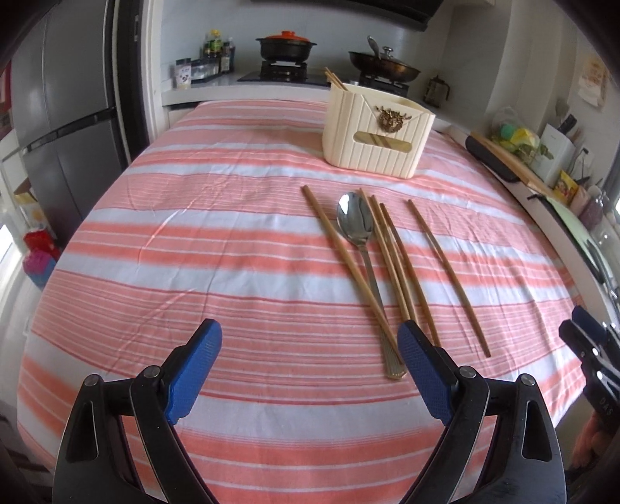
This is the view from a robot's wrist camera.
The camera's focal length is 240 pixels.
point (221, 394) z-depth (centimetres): 13.3
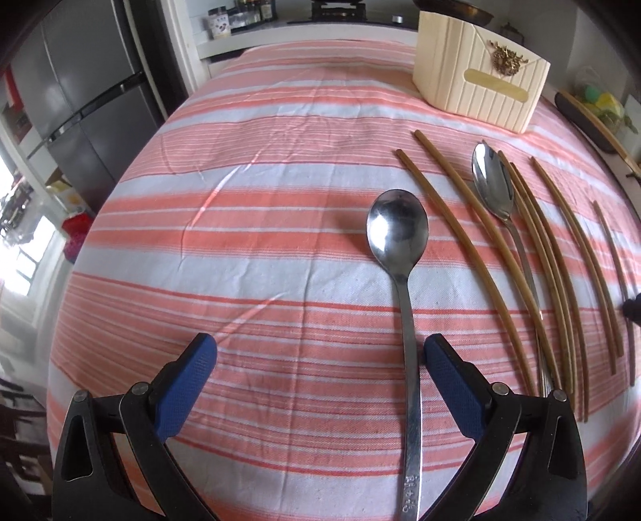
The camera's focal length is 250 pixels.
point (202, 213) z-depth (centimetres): 15.6
